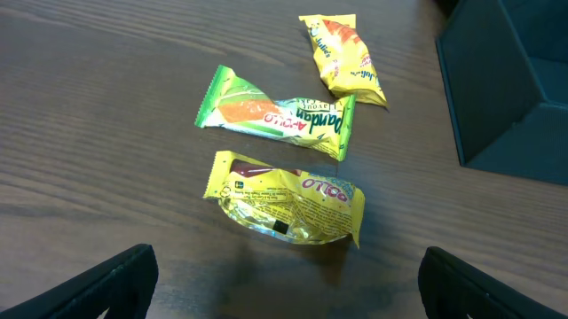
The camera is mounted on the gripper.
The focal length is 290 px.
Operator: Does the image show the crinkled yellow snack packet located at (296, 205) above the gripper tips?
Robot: yes
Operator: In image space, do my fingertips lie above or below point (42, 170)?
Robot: below
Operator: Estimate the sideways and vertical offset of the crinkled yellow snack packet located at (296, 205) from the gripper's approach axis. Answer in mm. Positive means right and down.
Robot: 7, 36
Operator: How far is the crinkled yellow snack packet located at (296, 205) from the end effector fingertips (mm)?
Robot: 91
